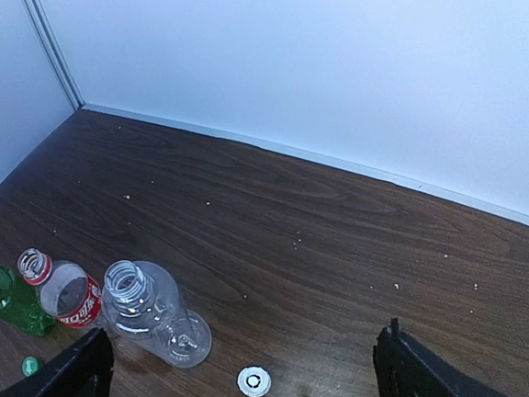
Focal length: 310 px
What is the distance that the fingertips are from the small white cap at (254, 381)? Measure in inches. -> 8.5 inches away.
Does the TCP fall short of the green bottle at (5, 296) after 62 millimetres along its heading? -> yes
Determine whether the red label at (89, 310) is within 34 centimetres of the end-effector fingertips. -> yes
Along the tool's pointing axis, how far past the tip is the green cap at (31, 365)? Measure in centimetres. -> 11.0 centimetres more.
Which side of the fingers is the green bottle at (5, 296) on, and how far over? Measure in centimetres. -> It comes to 26.5 centimetres to the left.
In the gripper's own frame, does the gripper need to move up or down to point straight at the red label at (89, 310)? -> Go down.
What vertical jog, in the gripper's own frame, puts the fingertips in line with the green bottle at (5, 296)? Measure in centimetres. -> Go 13.5 centimetres down.
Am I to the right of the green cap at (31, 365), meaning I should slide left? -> yes
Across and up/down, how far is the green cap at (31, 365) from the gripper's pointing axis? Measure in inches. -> It's 10.5 inches to the left and 9.5 inches down in the gripper's frame.
